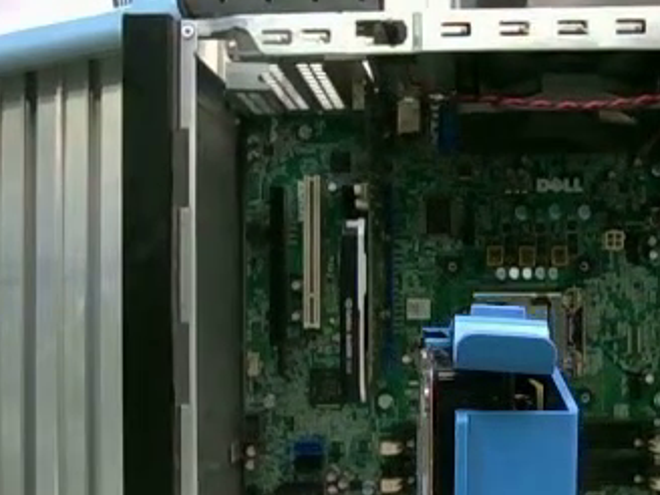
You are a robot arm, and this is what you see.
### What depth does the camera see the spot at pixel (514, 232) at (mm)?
Estimated at 445 millimetres.

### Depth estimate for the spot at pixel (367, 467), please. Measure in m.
Close to 0.447 metres.

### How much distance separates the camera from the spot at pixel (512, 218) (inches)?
About 17.6 inches.

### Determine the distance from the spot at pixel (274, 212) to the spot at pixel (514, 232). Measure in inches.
Best guess: 5.4 inches.

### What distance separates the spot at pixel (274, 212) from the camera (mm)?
About 460 millimetres from the camera.

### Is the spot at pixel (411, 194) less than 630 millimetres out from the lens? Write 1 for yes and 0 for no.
1

